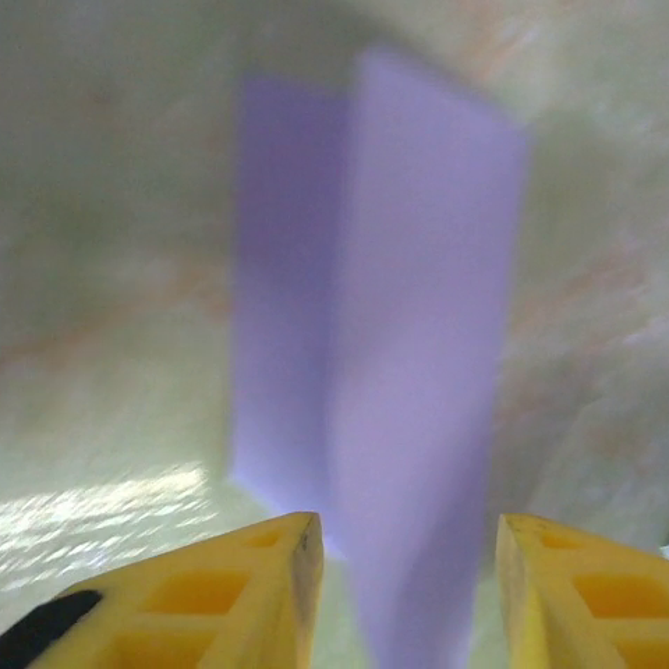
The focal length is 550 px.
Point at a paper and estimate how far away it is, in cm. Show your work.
Position in the image: (417, 349)
Edge pixels: (363, 630), (384, 49)
Size in pixels = √((384 - 363)² + (630 - 49)²) = 581 px
Real size ≈ 18.3 cm
Distance = focal length × real size / size in pixels = 550 × 18.3 / 581 = 17.3 cm
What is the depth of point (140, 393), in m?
0.12
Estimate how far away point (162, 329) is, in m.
0.12
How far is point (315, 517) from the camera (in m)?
0.09
